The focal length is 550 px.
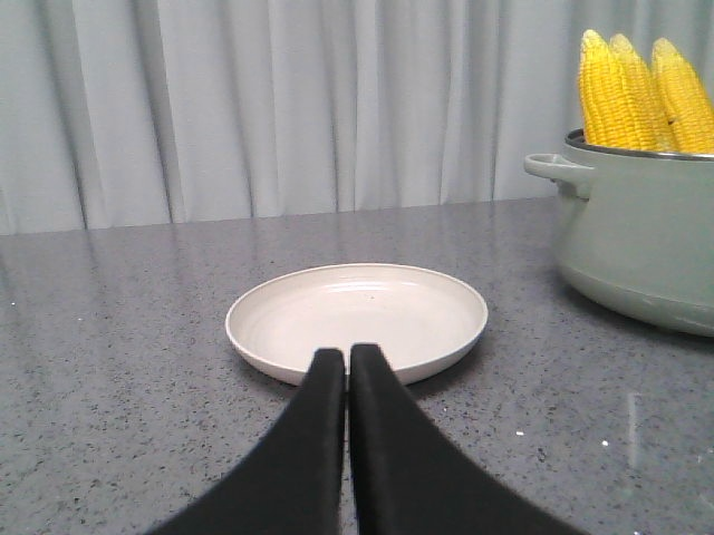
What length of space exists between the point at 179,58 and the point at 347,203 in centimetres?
31.4

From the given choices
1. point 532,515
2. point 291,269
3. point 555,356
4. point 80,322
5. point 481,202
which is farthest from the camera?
point 481,202

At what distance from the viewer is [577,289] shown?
0.460 meters

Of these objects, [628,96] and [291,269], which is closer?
[628,96]

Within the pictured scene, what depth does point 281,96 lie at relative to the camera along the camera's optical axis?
0.775 metres

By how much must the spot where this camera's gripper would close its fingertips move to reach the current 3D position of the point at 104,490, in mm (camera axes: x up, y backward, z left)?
(-99, -169, 125)

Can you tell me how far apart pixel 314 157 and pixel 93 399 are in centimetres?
51.7

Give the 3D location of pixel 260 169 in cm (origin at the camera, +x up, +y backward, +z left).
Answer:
(11.2, -83.1, 12.7)

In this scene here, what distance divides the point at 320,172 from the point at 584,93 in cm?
42.5

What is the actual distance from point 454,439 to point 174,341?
24.5cm

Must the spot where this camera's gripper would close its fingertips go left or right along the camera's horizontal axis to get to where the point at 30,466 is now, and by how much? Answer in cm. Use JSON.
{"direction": "left", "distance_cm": 17.7}

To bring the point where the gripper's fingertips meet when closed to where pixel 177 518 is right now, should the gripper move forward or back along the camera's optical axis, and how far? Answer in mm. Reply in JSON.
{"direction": "back", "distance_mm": 60}

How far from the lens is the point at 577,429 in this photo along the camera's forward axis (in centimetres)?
31.6

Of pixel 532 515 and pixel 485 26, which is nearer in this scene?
pixel 532 515

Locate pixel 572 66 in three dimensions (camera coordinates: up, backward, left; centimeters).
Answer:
(26.0, -81.0, -33.2)

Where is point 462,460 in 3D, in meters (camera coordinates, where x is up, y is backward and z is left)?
(-0.029, -0.075, -0.016)

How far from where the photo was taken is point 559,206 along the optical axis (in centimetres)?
47.3

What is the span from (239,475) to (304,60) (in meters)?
0.763

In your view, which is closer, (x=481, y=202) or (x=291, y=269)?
(x=291, y=269)

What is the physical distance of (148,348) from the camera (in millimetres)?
442

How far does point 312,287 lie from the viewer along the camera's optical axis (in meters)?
0.502

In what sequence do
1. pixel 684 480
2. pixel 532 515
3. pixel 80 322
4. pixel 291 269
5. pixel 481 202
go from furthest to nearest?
pixel 481 202
pixel 291 269
pixel 80 322
pixel 684 480
pixel 532 515

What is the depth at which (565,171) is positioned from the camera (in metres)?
0.422

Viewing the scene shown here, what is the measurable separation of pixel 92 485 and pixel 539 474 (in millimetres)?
233

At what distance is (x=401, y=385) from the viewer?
0.097 m

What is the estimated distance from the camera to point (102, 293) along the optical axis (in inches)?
22.35

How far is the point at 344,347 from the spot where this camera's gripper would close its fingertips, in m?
0.296
